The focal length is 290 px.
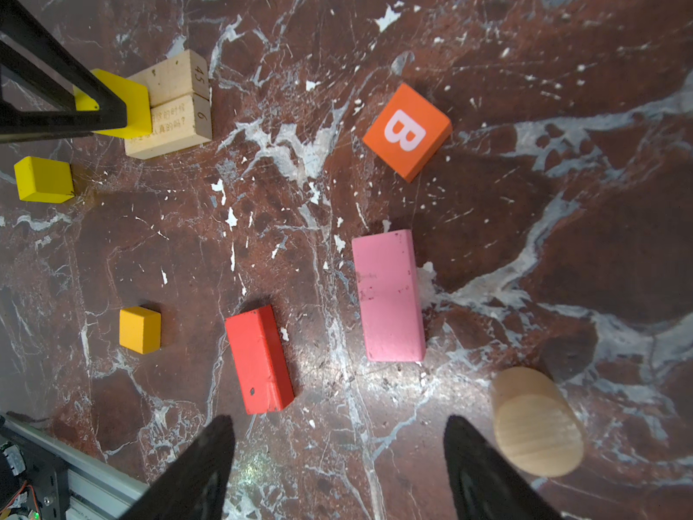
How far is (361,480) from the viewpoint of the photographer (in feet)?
0.58

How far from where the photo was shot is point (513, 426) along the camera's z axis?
11.6 centimetres

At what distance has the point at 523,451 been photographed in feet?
0.38

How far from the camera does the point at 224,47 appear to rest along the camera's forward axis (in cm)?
19.3

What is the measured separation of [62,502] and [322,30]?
0.50 metres

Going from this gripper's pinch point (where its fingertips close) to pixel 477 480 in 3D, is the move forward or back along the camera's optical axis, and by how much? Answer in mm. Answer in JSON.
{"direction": "back", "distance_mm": 20}

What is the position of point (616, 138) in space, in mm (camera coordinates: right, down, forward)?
(108, -46, 122)

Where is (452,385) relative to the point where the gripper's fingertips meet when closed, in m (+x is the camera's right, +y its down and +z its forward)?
(0.059, 0.009, 0.058)

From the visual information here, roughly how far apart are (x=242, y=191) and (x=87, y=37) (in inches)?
8.45

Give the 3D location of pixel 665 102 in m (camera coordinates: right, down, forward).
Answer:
(0.121, -0.056, 0.116)

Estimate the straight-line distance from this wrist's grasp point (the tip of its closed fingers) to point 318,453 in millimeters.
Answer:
113

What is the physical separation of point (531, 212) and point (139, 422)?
0.34 m

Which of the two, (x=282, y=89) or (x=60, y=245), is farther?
(x=60, y=245)

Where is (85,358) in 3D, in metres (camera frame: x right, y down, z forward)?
(-0.265, 0.093, 0.285)

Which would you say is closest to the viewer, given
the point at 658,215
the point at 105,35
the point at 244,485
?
the point at 658,215

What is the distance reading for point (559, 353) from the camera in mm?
134

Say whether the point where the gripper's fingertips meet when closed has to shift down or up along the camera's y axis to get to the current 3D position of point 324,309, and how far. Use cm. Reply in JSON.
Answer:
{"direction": "up", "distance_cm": 2.3}

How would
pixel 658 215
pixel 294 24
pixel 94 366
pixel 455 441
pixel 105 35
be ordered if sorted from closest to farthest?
pixel 455 441 → pixel 658 215 → pixel 294 24 → pixel 105 35 → pixel 94 366

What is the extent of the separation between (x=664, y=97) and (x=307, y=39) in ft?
0.54

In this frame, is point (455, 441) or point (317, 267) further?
point (317, 267)

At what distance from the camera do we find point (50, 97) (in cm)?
17.2

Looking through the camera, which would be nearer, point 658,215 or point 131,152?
point 658,215

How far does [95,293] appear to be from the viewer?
270 mm

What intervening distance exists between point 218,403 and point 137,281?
121 millimetres

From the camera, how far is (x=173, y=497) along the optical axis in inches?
2.41

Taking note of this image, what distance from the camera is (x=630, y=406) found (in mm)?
126

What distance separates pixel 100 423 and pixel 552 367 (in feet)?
1.26
